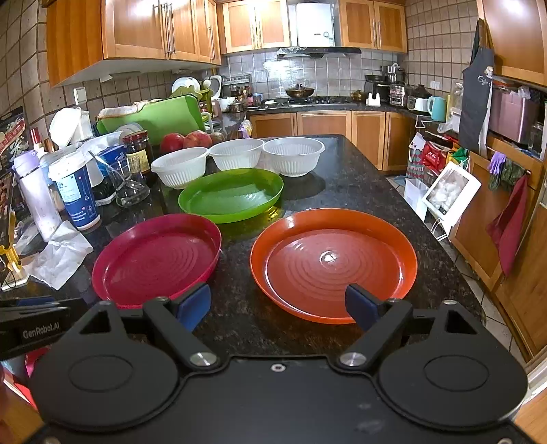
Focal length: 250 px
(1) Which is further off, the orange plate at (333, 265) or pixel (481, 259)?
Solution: Looking at the orange plate at (333, 265) and pixel (481, 259), the one further back is pixel (481, 259).
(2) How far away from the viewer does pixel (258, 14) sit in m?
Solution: The camera is separated from pixel (258, 14) by 2.204 m.
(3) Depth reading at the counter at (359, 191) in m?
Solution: From where the picture was taken, the counter at (359, 191) is about 0.471 m away.
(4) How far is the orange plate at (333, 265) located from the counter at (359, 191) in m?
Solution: The Euclidean distance from the orange plate at (333, 265) to the counter at (359, 191) measures 0.214 m.
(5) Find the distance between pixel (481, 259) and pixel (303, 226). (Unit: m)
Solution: The Euclidean distance from pixel (481, 259) to pixel (303, 226) measures 1.700 m.
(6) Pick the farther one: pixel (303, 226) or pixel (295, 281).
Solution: Of pixel (303, 226) and pixel (295, 281), the one farther from the camera is pixel (303, 226).
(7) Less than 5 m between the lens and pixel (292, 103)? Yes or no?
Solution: Yes
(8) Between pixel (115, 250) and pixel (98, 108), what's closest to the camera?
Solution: Of pixel (115, 250) and pixel (98, 108), the lower depth value goes to pixel (115, 250).
